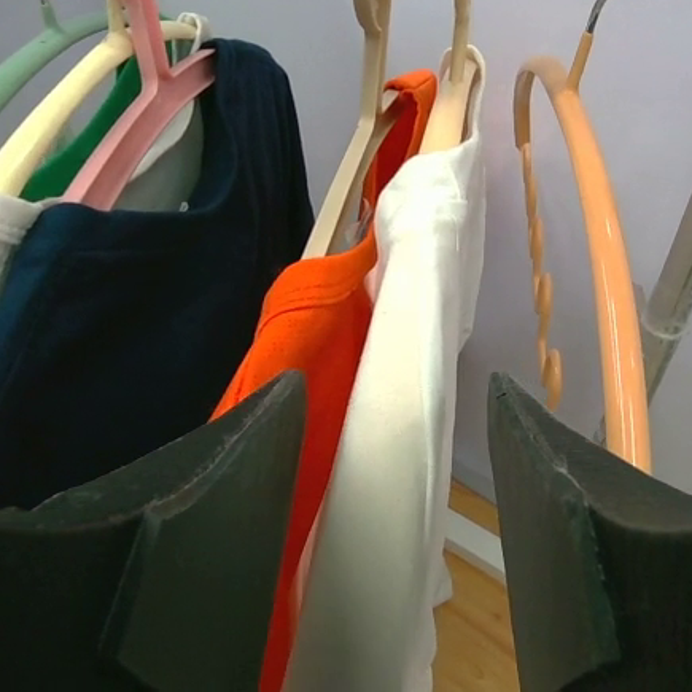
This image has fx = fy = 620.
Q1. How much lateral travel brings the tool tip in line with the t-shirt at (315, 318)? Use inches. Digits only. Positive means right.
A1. -0.9

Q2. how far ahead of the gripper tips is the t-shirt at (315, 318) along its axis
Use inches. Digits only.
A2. 1.1

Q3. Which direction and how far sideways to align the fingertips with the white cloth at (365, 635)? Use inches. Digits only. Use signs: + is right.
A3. -0.2

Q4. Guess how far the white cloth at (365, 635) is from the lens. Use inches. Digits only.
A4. 5.0

